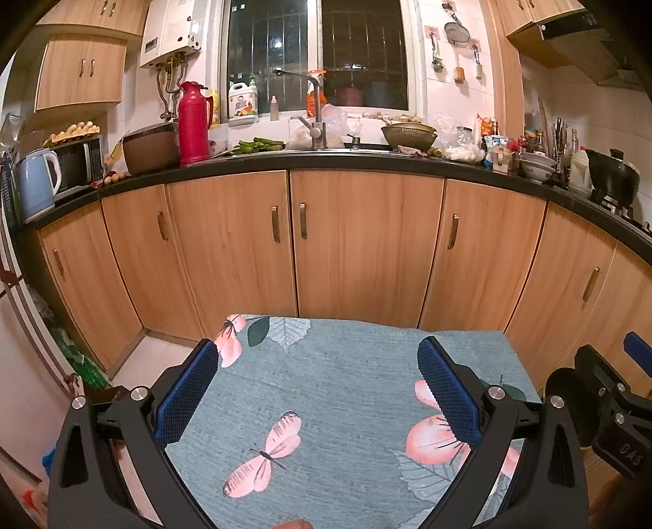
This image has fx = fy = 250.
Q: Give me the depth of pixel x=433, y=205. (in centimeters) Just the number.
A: 62.4
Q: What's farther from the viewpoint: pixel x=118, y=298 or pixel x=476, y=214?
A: pixel x=118, y=298
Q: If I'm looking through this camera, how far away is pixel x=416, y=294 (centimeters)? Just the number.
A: 77.0
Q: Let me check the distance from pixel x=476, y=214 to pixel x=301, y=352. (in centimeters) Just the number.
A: 60.6
